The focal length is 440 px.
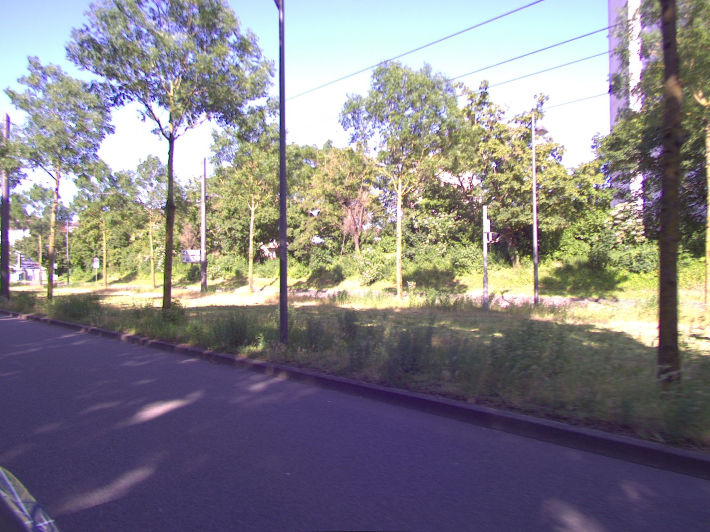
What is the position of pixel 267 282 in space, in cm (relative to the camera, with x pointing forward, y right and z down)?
(3914, -768, 143)

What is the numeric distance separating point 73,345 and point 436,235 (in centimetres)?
2463

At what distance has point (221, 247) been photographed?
4578 cm

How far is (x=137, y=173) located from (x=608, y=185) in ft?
98.2

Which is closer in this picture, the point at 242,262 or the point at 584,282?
the point at 584,282

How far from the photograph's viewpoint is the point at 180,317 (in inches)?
418

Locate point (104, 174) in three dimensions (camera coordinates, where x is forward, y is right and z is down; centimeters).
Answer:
(3583, -2016, -713)

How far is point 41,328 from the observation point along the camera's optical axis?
12.3 m

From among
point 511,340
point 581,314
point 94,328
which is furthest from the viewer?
point 581,314

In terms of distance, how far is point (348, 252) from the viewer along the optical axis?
3631 centimetres

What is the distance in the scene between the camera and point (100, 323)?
11.2m

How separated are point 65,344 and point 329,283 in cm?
2544

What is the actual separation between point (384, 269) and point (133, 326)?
21.5 meters

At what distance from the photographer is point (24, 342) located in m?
9.75

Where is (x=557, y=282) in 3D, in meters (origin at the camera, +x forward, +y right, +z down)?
(23.04, 10.63, 0.83)

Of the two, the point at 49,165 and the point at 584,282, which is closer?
the point at 49,165

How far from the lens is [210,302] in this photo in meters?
21.1

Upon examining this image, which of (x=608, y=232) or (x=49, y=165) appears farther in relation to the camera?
(x=608, y=232)

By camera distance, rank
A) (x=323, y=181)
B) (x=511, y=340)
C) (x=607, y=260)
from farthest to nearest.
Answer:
1. (x=323, y=181)
2. (x=607, y=260)
3. (x=511, y=340)

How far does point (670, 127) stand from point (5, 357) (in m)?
10.4

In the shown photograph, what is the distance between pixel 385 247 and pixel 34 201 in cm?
3606

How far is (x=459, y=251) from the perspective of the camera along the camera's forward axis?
27.6 meters

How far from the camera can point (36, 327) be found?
41.1ft
